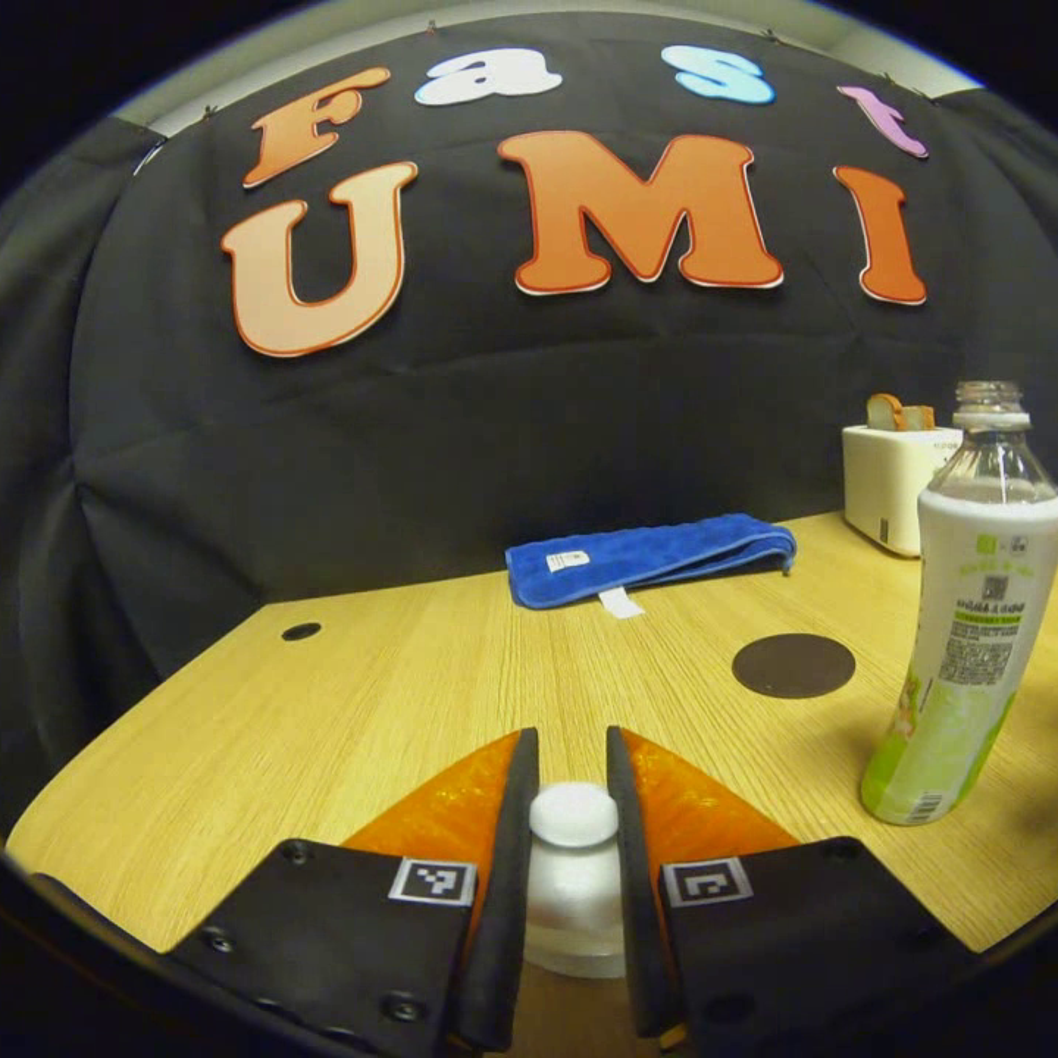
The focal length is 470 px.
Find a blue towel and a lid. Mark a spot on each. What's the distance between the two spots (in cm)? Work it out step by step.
Blue towel: at (569, 567), depth ≈ 57.2 cm
Lid: at (575, 810), depth ≈ 9.9 cm
Offset across the image ≈ 3.5 cm
Depth offset = 57.2 - 9.9 = 47.3 cm
Distance = sqrt(offset across the image^2 + depth offset^2) = sqrt(3.5^2 + 47.3^2) = 47.4 cm
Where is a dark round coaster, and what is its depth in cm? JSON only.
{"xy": [791, 666], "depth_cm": 31.8}
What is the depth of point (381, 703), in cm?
35.5
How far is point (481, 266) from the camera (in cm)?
50.4
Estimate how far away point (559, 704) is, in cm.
33.1
